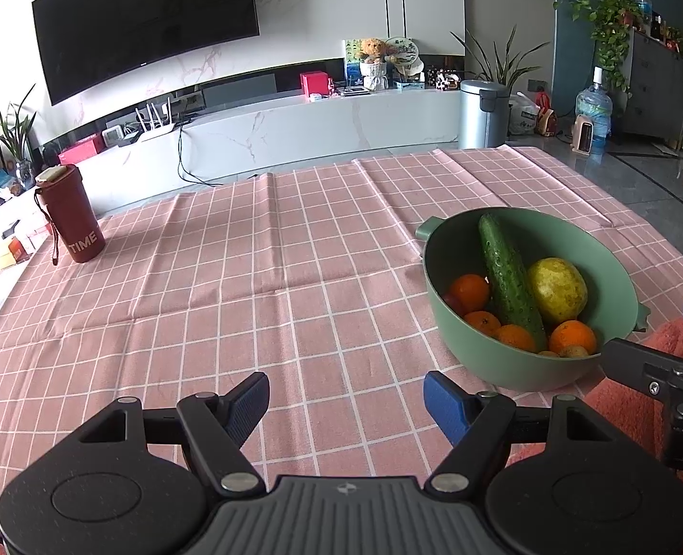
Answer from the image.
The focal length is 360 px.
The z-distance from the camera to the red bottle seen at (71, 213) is 441 mm.
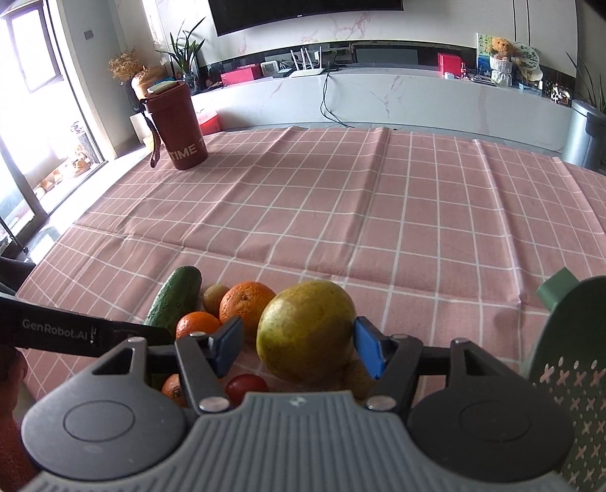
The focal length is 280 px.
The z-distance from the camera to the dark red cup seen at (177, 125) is 416 mm.
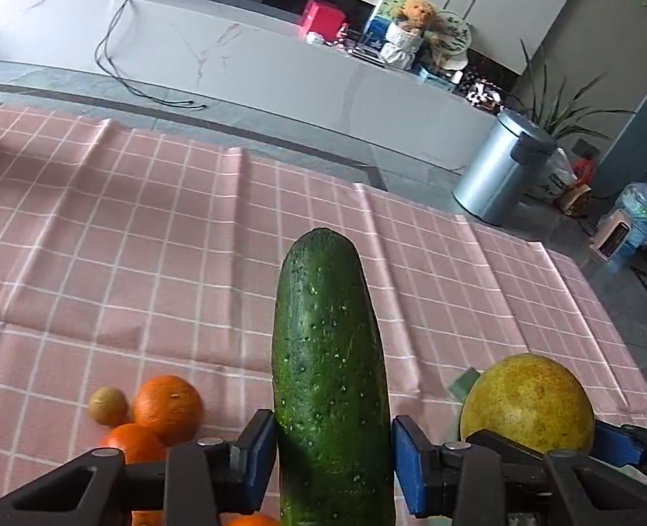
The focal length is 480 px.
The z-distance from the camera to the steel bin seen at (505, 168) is 1628 mm.
